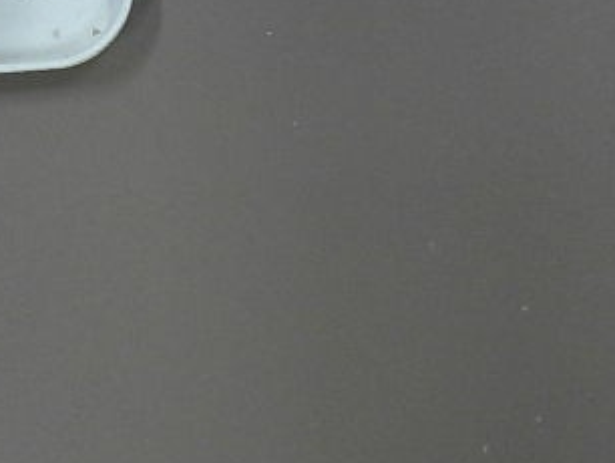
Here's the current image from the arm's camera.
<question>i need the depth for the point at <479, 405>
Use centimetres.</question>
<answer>Around 39 centimetres</answer>
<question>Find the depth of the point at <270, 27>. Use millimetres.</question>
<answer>Around 390 millimetres</answer>
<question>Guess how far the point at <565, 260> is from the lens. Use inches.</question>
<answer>Around 15 inches</answer>
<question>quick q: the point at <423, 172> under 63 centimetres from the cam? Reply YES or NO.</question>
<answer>YES</answer>
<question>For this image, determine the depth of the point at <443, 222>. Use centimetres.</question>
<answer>Around 39 centimetres</answer>
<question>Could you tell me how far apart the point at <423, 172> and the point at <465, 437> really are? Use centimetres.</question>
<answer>Around 11 centimetres</answer>
